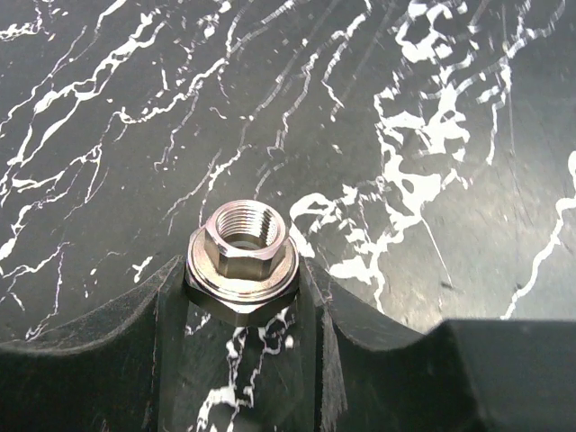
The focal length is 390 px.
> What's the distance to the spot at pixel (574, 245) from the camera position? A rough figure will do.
Maybe 17 cm.
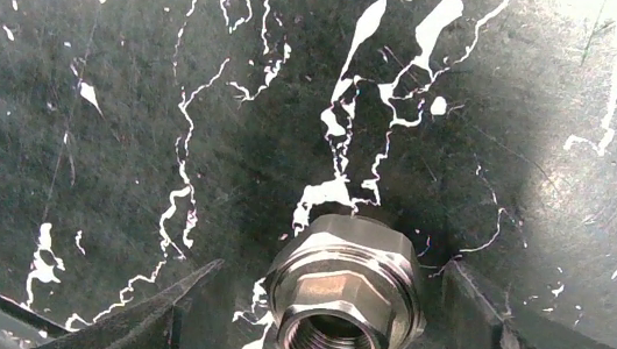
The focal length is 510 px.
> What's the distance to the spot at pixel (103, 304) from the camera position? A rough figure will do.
Maybe 19 cm.
